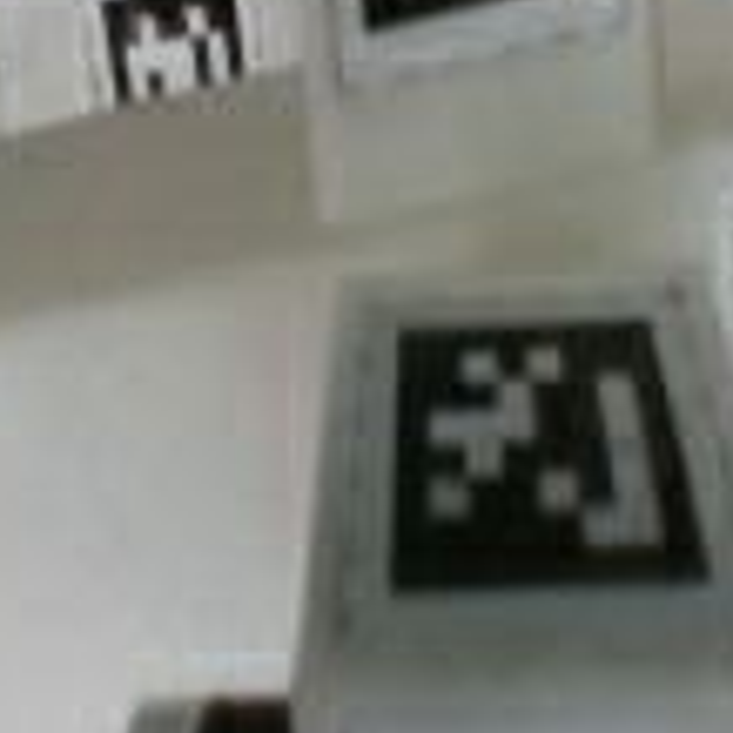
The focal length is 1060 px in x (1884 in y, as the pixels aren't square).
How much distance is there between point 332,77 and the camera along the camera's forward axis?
9.1cm

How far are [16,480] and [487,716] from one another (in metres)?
0.056

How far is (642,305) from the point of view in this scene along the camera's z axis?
77mm

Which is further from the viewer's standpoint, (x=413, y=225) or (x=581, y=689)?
(x=413, y=225)

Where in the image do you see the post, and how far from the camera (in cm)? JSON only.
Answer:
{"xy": [487, 137], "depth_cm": 9.2}

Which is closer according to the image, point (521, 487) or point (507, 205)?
point (521, 487)

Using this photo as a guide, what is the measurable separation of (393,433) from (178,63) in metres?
0.097

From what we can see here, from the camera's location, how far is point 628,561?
0.063 m

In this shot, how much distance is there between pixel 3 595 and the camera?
10.3 centimetres

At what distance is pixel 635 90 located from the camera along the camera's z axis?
0.090 meters

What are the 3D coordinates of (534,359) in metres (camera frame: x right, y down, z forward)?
(0.012, 0.000, 0.074)

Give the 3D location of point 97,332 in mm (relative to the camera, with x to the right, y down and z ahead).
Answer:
(-23, -2, 96)

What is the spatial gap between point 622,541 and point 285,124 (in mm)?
54

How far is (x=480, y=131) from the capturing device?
0.092 metres

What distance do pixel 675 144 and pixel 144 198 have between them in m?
0.051

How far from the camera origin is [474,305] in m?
0.078

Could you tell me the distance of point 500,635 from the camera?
0.199 feet
